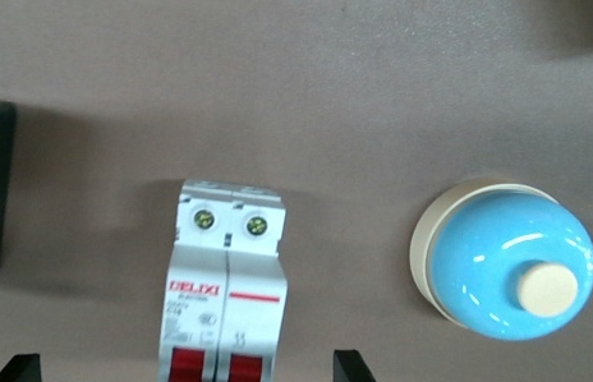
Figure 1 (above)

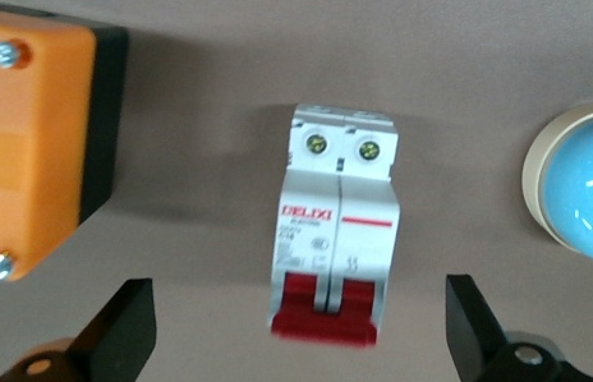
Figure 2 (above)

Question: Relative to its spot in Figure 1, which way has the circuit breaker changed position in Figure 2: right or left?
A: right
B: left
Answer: A

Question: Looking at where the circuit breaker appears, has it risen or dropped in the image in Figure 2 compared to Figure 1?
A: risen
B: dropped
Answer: A

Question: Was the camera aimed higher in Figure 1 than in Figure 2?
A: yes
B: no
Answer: A

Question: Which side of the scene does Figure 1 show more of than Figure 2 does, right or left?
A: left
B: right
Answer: B

